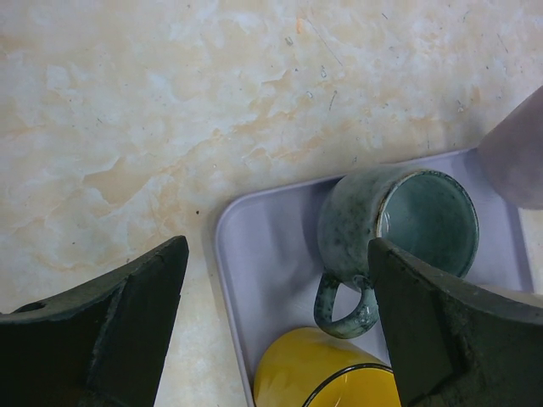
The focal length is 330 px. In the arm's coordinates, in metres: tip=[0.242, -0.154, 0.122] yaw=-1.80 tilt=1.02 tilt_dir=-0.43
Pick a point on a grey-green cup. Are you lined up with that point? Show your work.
Grey-green cup: pixel (417, 208)
Going straight down, the gripper lands at: (236, 245)
Offset right in the picture ≈ 0.135 m
Offset up in the picture ≈ 0.028 m
Picture right, in the arm's axes = (cos(yaw), sin(yaw)) = (cos(-1.80), sin(-1.80)) = (-0.227, -0.974)
Picture up, in the arm's axes = (-sin(yaw), cos(yaw)) = (0.974, -0.227)
Move = offset right * picture right + offset up * picture up = 0.135 * (-0.227, -0.974) + 0.028 * (0.974, -0.227) = (-0.003, -0.138) m
Target = tip + move = (0.242, -0.154) + (-0.003, -0.138) = (0.239, -0.292) m
Length of the move = sqrt((-0.003)^2 + (-0.138)^2) = 0.138 m
Lined up (within 0.02 m)? 0.138 >= 0.02, so no
